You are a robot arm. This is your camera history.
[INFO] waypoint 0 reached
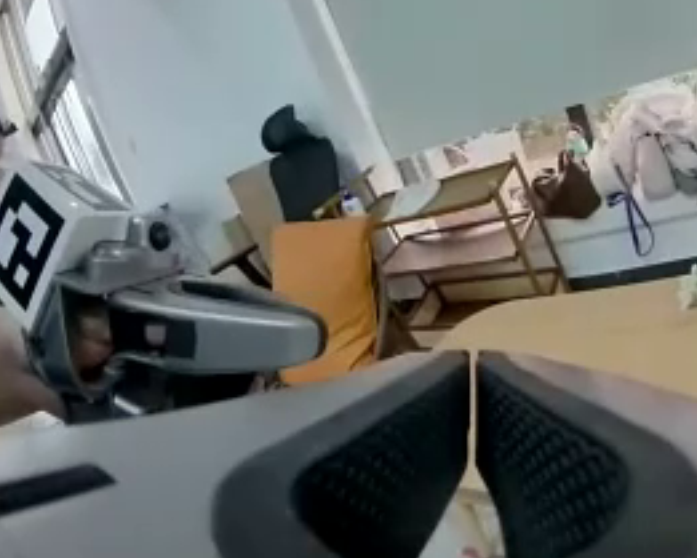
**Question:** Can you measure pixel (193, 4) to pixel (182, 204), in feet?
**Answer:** 4.5 feet

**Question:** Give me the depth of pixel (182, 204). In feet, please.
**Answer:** 9.4 feet

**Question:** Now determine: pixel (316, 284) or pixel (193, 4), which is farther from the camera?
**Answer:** pixel (193, 4)

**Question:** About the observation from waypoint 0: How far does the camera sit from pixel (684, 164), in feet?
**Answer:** 3.1 feet

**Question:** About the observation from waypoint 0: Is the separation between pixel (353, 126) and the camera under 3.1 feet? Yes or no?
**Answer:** no

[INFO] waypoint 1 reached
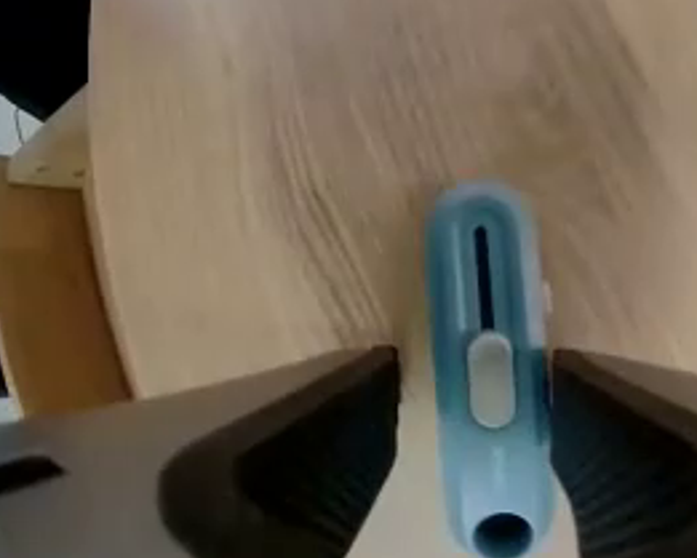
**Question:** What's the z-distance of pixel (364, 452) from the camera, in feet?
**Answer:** 0.3 feet

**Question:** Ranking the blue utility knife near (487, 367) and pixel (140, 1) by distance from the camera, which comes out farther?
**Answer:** pixel (140, 1)

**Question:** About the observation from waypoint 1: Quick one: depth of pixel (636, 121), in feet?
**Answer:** 0.3 feet

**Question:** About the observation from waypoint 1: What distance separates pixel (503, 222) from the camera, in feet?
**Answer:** 0.4 feet

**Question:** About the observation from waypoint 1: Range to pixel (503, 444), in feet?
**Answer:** 0.4 feet

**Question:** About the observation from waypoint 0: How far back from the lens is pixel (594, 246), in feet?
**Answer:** 4.4 feet

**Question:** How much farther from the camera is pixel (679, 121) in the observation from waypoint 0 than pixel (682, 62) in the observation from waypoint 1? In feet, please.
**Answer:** 2.8 feet

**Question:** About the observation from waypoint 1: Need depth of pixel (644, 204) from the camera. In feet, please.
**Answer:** 0.3 feet

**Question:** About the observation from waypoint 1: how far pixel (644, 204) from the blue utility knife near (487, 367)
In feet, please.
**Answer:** 0.2 feet

